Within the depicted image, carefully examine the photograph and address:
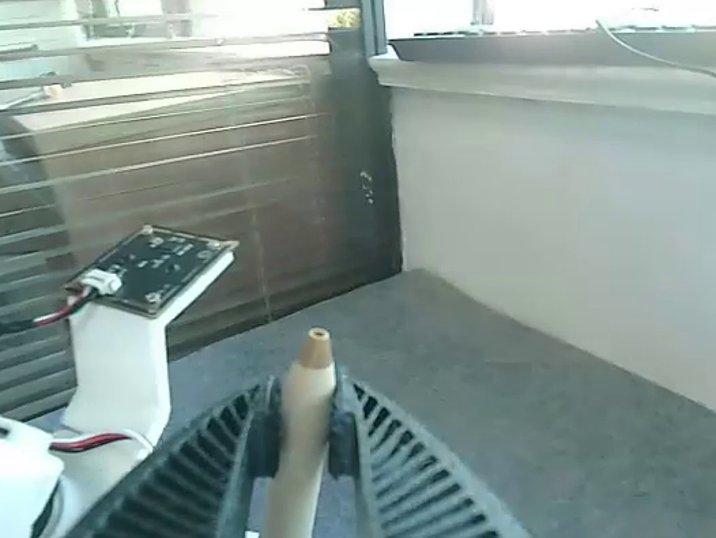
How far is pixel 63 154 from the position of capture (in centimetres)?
58.1

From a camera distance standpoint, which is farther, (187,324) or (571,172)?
(187,324)

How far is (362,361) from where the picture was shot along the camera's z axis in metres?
0.618

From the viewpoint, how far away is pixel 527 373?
0.574 metres

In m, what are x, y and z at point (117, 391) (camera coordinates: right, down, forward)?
(-0.068, 0.035, 0.173)

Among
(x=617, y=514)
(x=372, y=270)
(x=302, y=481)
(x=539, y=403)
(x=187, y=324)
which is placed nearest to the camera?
(x=302, y=481)

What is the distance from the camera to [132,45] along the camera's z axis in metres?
0.587

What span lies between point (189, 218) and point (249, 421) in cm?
58.7

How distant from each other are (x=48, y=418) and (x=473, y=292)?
46.8 centimetres

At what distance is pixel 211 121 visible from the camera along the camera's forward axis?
652mm

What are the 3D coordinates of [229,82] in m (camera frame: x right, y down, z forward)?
(-0.136, -0.197, 0.649)

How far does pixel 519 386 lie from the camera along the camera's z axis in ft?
1.834

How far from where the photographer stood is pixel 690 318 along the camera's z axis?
0.502 meters

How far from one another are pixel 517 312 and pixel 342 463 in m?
0.577

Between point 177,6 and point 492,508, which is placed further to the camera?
point 177,6

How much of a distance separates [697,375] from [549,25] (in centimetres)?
30.8

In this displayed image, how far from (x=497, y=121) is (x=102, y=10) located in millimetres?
383

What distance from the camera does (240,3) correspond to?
24.83 inches

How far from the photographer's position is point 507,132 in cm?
59.4

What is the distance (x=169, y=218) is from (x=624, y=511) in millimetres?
502

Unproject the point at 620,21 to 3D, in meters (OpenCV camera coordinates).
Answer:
(0.186, -0.176, 0.445)

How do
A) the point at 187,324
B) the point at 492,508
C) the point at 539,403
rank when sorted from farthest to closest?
the point at 187,324 > the point at 539,403 > the point at 492,508

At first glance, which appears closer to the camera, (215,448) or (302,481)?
(215,448)
